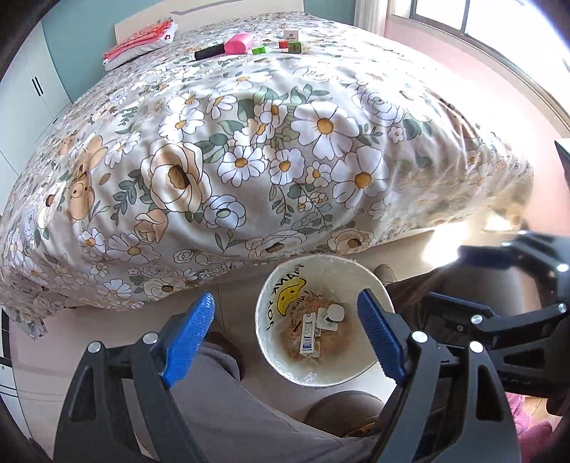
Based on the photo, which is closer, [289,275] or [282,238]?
[282,238]

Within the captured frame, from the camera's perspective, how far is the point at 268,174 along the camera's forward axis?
234mm

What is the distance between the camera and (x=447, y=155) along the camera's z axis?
243mm

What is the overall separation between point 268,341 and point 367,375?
0.395m

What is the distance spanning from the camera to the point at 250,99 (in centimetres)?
22.4

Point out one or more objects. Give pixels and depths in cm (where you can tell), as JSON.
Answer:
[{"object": "white bin", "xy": [351, 278], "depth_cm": 43.3}, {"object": "red-and-white pillow", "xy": [139, 43]}, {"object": "white yogurt cup", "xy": [334, 315], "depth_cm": 53.4}, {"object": "floral cover", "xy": [285, 160], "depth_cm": 23.0}, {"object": "milk carton", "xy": [309, 337], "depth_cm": 53.2}]

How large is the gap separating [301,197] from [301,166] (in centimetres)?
3.8

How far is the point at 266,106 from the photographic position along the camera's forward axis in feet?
0.723

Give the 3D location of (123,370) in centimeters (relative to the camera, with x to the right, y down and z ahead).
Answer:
(-6.4, 5.2, 5.5)

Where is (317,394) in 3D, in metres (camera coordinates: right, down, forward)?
(0.091, 0.472, 0.526)

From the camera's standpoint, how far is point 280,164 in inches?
9.09

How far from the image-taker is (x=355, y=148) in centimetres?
23.0

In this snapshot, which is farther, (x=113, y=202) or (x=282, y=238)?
(x=282, y=238)

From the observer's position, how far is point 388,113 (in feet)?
0.722

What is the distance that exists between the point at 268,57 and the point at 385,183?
34.7 centimetres

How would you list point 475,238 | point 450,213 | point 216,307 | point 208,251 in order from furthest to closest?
point 475,238 → point 216,307 → point 450,213 → point 208,251

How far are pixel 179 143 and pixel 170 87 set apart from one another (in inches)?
9.42

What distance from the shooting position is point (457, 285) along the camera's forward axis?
0.840ft
